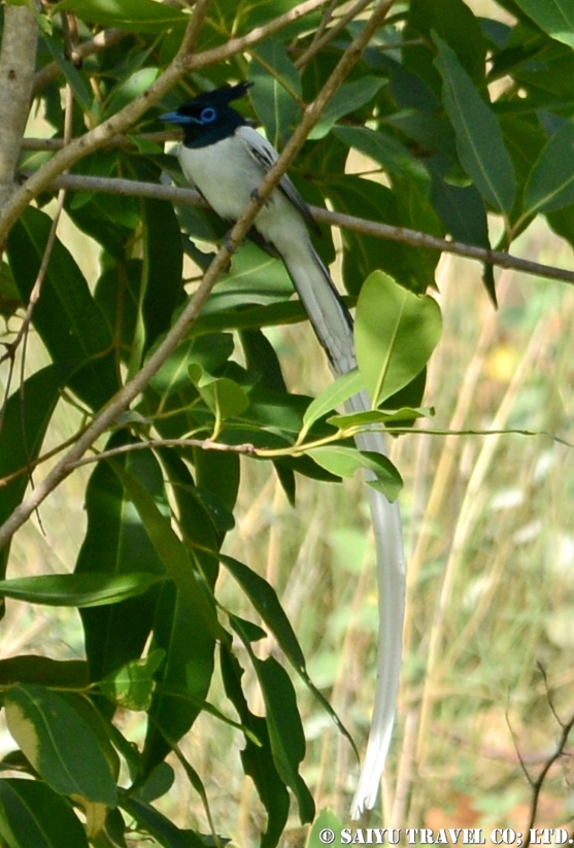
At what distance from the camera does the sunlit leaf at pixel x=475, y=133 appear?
1.094 metres
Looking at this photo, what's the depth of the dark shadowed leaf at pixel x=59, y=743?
1.036 metres
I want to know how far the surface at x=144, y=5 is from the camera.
1.018 metres
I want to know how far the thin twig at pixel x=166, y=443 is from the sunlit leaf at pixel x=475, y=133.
0.273 metres
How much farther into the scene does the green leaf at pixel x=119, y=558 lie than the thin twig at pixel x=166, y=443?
0.176 metres
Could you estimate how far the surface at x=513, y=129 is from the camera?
1.232 metres
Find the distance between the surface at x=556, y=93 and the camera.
1.209 metres
